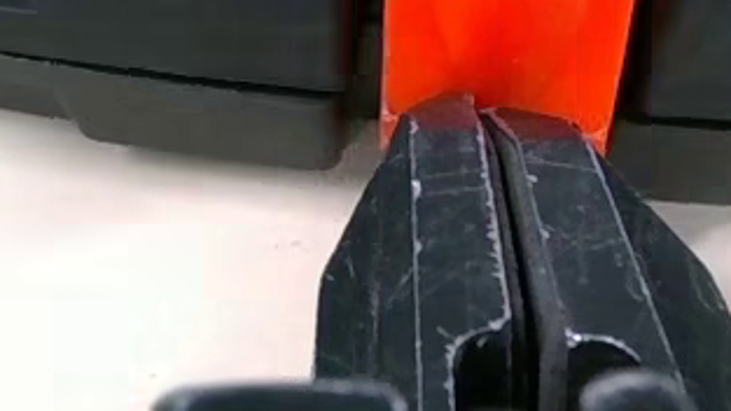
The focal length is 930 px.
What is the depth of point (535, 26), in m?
0.104
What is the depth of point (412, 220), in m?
0.073
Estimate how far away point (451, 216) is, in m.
0.073
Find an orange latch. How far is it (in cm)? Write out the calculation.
Position in the image: (528, 36)
Opposite edges: (386, 22), (628, 33)
Size in the image = √((628 - 386)² + (33 - 22)²) = 242 px
Real size ≈ 2.8 cm
Distance = focal length × real size / size in the image = 930 × 2.8 / 242 = 10.8 cm
